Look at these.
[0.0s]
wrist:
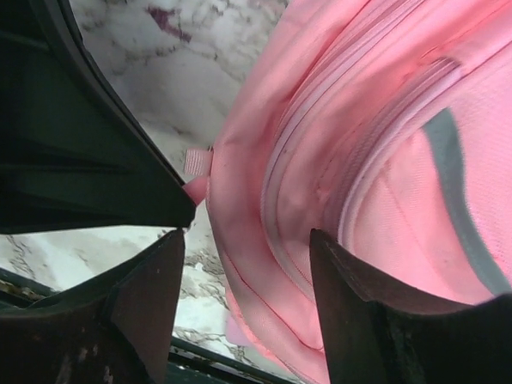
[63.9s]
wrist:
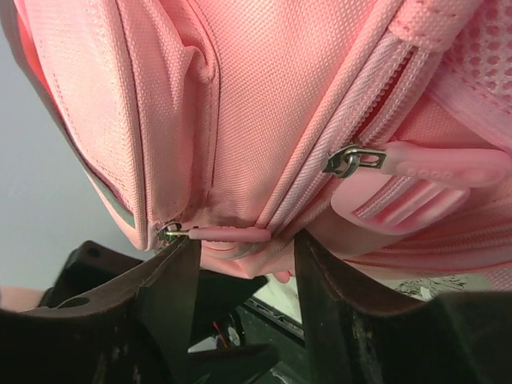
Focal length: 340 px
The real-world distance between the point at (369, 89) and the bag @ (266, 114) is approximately 2.8 centimetres.
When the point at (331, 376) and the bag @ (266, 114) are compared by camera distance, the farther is the bag @ (266, 114).
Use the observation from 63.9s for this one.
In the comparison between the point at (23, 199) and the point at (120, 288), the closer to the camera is the point at (120, 288).
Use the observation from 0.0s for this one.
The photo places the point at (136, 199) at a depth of 13.6 centimetres.
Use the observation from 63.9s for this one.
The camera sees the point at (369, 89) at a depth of 7.8 centimetres.
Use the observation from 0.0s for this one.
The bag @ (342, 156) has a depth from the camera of 13.8 centimetres.
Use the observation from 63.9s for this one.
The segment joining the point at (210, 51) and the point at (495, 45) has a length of 6.7 centimetres.
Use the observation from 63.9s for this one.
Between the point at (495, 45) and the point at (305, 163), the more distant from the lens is the point at (305, 163).
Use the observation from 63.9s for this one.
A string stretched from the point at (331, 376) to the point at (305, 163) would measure 5.4 centimetres.
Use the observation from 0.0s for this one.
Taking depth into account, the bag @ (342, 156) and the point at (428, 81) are 4.1 centimetres apart.
